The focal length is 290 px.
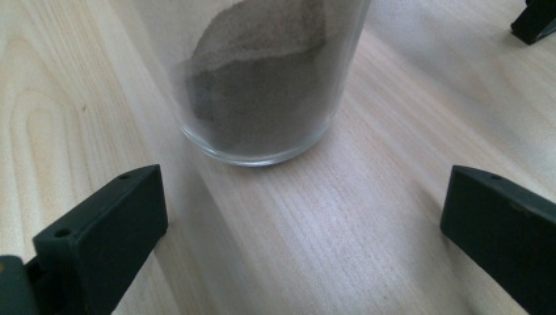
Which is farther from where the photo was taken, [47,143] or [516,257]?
[47,143]

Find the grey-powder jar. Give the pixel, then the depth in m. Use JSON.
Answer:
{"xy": [262, 84], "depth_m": 0.048}

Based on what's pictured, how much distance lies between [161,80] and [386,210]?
0.069m

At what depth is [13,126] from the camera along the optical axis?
7.4 cm

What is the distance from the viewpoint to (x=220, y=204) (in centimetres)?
6.4

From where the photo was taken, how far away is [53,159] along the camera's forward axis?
70mm

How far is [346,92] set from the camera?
3.09 inches

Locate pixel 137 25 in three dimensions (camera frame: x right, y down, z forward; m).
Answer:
(-0.046, -0.043, 0.092)

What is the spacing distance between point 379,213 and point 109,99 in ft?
0.251

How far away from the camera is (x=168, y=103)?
7.7cm

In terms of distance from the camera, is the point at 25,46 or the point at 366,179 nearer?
the point at 366,179

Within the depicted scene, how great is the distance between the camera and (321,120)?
2.57 inches

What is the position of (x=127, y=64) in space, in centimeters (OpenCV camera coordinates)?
(-4.4, -2.8, 8.4)

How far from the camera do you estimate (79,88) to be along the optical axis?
0.080 metres

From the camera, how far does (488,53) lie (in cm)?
8.5

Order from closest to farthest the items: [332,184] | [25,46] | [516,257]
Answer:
[516,257] → [332,184] → [25,46]

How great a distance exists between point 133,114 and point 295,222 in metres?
0.052
